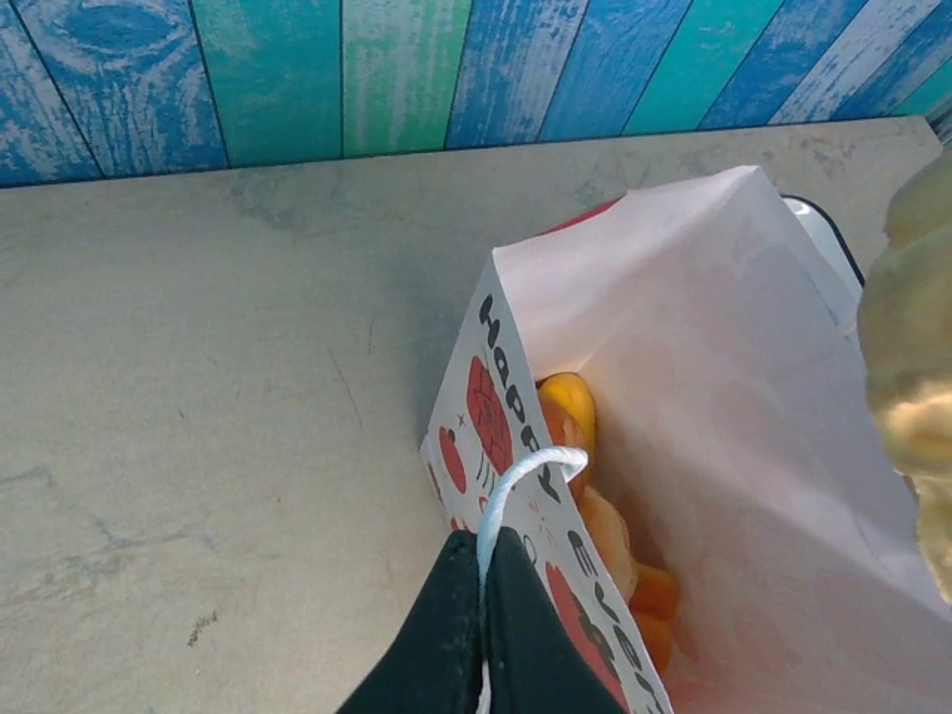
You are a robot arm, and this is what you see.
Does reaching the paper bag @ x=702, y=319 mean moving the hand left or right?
right
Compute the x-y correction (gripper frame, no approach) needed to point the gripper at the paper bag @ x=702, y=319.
right: 9.9 centimetres and down: 3.0 centimetres
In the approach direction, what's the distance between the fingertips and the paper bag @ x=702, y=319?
17.0 centimetres
